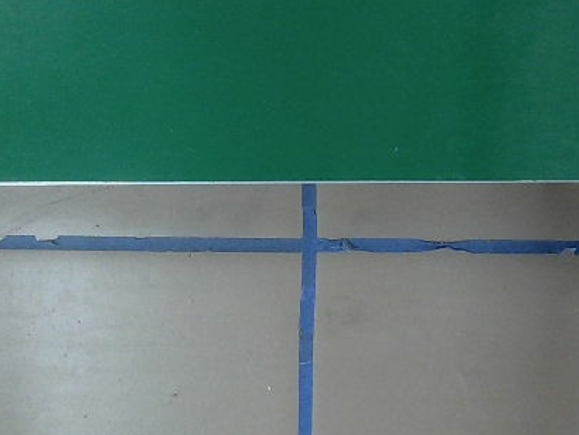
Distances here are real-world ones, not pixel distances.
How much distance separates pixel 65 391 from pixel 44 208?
13.4 centimetres

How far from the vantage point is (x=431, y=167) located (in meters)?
0.381

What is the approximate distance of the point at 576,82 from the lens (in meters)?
0.378

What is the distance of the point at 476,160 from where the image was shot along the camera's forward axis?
0.381 meters

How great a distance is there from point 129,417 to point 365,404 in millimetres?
171

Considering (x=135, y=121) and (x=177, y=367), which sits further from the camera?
(x=177, y=367)

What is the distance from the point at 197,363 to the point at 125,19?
9.44 inches

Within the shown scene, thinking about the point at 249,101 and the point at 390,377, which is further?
the point at 390,377

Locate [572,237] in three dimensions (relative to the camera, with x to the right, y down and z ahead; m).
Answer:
(0.194, 0.014, 0.464)

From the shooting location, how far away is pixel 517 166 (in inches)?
15.03

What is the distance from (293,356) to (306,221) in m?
0.097

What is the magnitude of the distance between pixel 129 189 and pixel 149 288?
0.071 metres

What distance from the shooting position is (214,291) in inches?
18.15

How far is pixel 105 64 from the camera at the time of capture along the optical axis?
36.8 cm

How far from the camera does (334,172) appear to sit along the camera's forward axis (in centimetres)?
38.0

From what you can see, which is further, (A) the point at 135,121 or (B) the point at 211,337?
(B) the point at 211,337

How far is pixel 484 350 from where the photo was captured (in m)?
0.473

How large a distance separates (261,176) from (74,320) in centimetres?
18.7

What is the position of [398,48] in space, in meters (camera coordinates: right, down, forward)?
(0.061, -0.094, 0.373)

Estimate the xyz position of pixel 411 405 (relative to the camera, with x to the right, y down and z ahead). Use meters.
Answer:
(0.087, 0.135, 0.477)

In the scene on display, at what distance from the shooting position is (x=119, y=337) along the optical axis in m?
0.463
